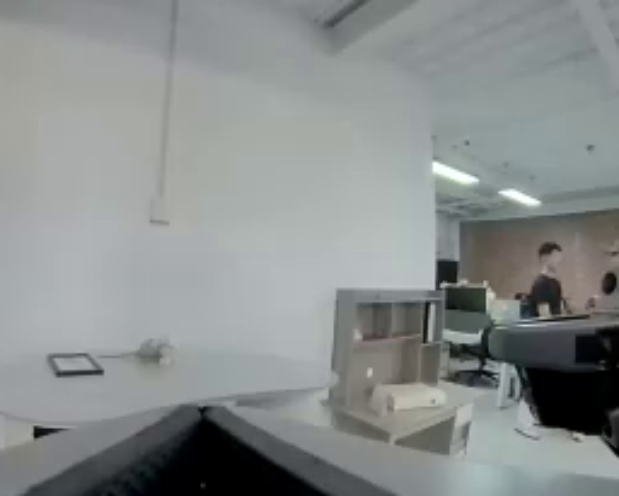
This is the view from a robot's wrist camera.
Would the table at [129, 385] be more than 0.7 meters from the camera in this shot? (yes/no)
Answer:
yes
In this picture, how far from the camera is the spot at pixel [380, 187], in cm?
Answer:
236.8 centimeters
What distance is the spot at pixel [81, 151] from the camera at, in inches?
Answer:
47.2 inches
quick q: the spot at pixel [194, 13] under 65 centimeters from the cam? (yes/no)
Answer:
no
